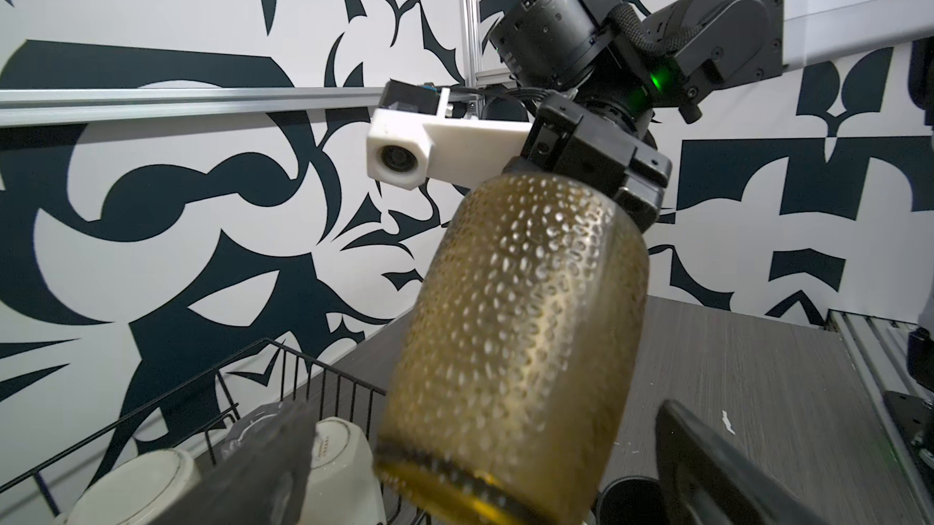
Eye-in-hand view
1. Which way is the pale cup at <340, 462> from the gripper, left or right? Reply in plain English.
Looks like left.
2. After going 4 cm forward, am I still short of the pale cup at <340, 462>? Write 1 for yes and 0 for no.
1
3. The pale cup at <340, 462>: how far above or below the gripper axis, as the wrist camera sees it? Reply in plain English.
Jog 18.3 cm down.
